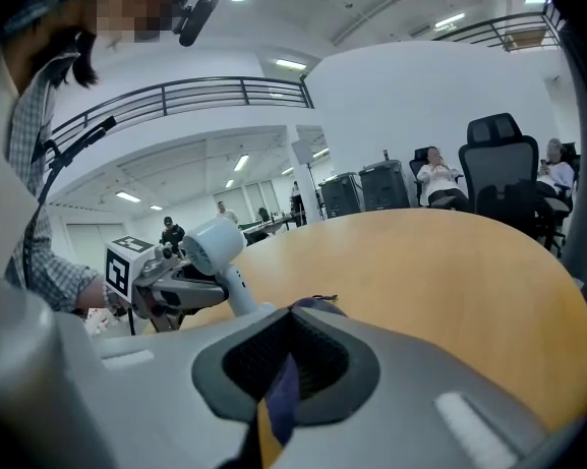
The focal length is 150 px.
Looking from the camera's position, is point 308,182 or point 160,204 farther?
point 160,204

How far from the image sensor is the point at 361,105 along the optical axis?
1.902 metres

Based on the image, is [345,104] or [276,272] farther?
[345,104]

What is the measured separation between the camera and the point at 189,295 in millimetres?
153

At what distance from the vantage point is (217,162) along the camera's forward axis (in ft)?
10.920

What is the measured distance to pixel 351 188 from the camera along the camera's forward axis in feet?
7.444

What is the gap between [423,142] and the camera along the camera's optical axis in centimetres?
149.1

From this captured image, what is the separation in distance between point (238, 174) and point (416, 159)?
441.1cm

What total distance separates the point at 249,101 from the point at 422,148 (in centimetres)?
287.7

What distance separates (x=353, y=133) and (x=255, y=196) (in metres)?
3.370

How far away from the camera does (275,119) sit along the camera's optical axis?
2.262 m

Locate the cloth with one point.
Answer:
[313, 306]

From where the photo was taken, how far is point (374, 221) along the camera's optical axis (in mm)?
551

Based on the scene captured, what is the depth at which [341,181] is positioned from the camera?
86.82 inches

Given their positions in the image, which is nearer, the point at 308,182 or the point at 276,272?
the point at 276,272

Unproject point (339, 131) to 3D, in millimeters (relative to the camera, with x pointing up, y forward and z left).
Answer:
(1905, 2458, -848)

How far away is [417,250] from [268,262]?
1.334 ft

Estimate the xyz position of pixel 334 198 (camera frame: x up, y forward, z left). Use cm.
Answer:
(57.7, 239.4, -65.8)
